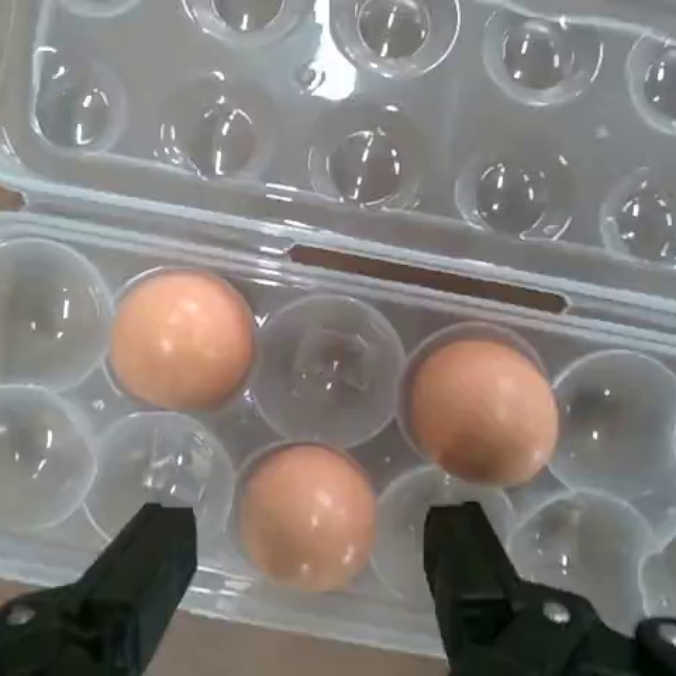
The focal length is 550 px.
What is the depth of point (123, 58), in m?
0.172
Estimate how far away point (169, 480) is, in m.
0.187
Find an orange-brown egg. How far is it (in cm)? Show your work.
Pixel: (183, 327)
Edge pixels: (111, 340), (252, 340)
Size in pixels = 252 - 111 = 141 px
True size ≈ 4.0 cm
Depth = focal length × true size / size in pixels = 550 × 4.0 / 141 = 15.6 cm
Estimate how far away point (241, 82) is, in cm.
17.2
